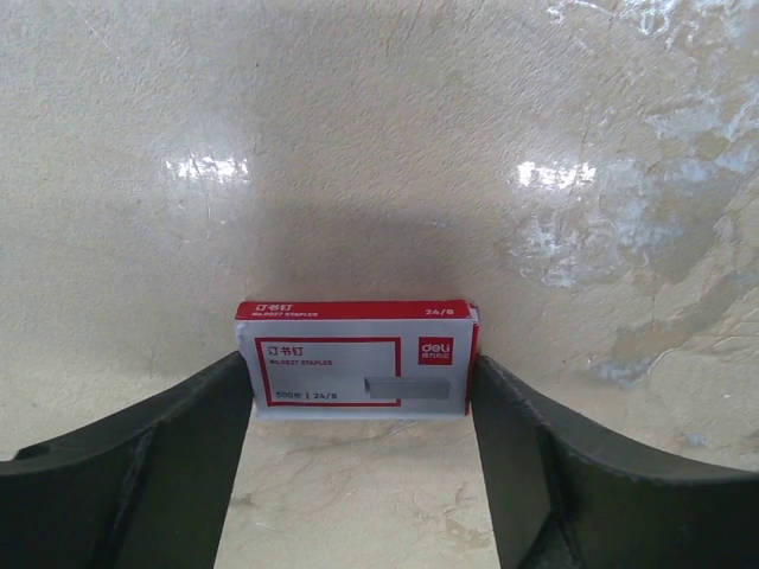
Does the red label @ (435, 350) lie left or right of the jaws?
Right
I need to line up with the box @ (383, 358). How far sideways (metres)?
Right 0.007 meters
